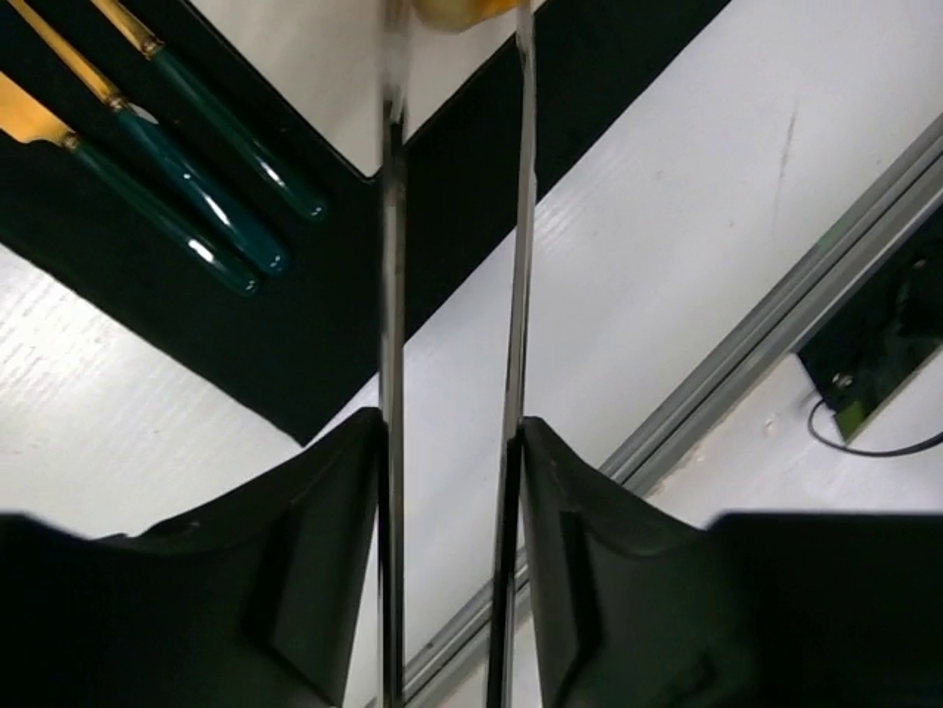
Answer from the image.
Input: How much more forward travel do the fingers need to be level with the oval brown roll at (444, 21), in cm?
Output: 16.3
